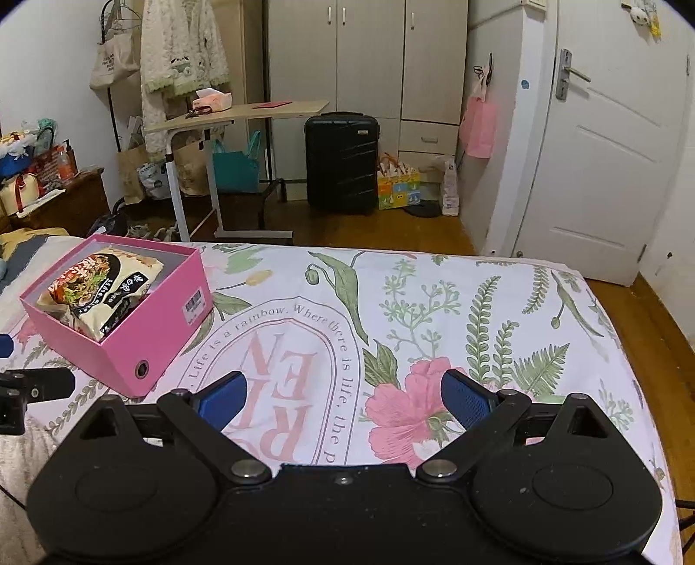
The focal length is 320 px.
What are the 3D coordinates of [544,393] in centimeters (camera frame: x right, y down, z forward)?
(26.1, 11.8, 35.1)

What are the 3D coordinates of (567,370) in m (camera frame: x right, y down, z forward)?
(0.316, 0.098, 0.373)

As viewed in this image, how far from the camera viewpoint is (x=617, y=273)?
1.275m

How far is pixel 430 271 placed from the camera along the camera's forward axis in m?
0.565

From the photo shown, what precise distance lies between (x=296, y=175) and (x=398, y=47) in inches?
37.22

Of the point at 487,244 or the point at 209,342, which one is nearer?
the point at 209,342

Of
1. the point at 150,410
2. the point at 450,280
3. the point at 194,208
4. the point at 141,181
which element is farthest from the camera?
the point at 194,208

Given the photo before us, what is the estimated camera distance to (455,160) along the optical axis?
66.93 inches

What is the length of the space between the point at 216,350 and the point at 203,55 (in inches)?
64.04

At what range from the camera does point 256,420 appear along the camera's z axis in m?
0.342

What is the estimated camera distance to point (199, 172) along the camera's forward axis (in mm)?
1445

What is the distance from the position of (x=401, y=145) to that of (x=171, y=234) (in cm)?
134.4

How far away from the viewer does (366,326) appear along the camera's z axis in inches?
17.98

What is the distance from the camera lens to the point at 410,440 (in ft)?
1.040

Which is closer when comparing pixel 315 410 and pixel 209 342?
pixel 315 410

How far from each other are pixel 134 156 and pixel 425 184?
170.3cm

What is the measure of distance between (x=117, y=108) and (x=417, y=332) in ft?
6.852

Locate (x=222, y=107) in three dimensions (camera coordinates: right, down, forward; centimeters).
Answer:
(-44.4, -71.1, 97.3)

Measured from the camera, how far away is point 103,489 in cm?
4.0

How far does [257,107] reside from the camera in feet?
3.249

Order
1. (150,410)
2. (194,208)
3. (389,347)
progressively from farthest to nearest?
1. (194,208)
2. (389,347)
3. (150,410)

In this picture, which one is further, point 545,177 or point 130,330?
point 545,177

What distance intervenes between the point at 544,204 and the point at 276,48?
150.9 centimetres
